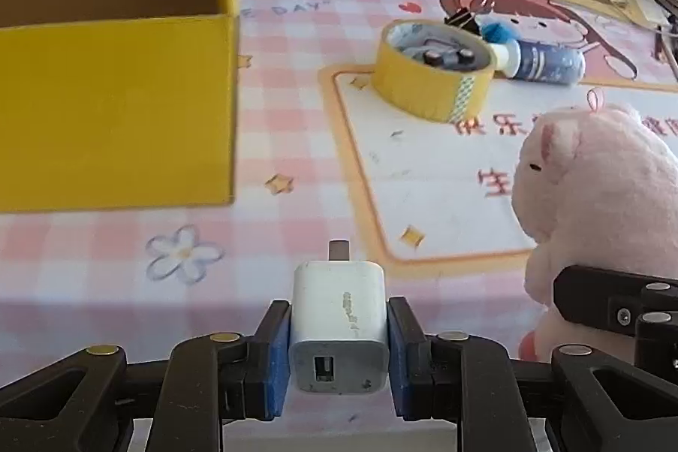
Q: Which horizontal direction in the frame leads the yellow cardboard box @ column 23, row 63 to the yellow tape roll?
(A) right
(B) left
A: (A) right
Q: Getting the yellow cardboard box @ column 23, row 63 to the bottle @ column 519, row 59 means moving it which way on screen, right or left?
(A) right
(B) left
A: (A) right
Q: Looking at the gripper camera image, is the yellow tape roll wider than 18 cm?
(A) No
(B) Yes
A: (A) No
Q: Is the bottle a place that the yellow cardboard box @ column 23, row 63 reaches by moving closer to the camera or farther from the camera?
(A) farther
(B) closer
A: (A) farther
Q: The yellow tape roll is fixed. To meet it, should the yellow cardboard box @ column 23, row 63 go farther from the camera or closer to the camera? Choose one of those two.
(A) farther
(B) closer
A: (A) farther
